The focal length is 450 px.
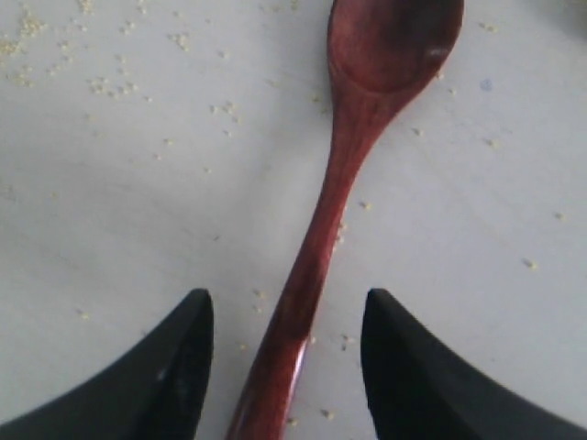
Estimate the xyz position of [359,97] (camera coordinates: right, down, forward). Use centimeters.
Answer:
(2.2, -3.4, 14.8)

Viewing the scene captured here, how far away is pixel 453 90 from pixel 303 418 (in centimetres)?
11.9

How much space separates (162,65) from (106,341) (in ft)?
0.306

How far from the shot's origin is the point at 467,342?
143mm

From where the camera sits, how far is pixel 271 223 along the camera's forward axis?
14.9 cm

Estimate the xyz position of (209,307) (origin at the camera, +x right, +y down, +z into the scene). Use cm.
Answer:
(-2.0, 2.6, 10.9)

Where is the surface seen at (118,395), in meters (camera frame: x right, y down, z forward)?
(-0.026, 0.030, 0.070)

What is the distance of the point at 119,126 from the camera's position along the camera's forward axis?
154 millimetres

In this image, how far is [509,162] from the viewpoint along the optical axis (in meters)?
0.153

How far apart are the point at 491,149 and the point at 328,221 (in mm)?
61

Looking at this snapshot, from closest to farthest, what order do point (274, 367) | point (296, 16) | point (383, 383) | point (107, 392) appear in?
point (107, 392), point (383, 383), point (274, 367), point (296, 16)

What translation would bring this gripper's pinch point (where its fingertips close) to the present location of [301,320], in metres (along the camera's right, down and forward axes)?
(0.004, 0.005, 0.022)

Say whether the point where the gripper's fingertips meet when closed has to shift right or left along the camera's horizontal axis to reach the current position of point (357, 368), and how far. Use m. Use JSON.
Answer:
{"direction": "right", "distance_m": 0.021}

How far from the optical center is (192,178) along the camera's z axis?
0.151m

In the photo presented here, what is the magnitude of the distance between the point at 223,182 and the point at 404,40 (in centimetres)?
7.5

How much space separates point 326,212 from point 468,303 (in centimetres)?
5.4

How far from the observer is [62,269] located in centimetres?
14.6

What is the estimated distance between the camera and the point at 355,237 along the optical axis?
0.149m

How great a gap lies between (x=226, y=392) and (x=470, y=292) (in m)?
0.083

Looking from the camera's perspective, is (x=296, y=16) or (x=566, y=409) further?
(x=296, y=16)

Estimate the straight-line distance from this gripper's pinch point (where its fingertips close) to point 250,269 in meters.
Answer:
0.031

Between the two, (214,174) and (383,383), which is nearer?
(383,383)

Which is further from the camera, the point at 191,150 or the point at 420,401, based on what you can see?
the point at 191,150

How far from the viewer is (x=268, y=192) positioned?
0.151 m

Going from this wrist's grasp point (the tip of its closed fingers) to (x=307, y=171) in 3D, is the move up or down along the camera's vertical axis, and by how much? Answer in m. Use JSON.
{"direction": "up", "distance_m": 0.042}

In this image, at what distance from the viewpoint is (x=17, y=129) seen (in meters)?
0.154

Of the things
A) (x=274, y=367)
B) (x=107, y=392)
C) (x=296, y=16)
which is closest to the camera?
(x=107, y=392)
